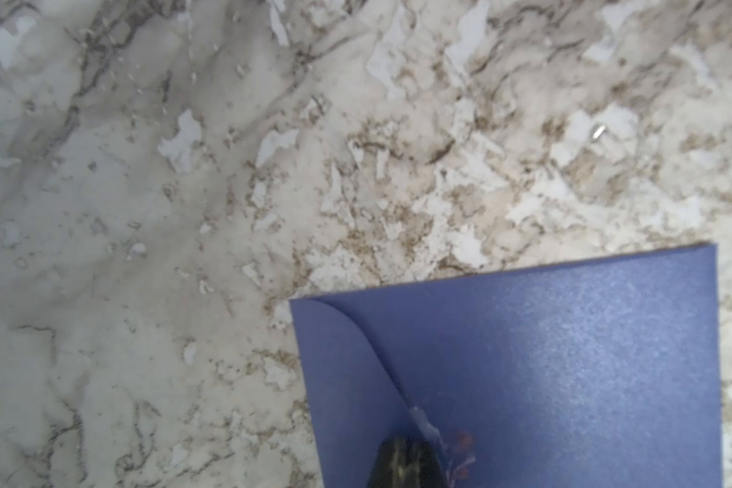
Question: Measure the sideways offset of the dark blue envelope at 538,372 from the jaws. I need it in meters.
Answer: Right by 0.03 meters

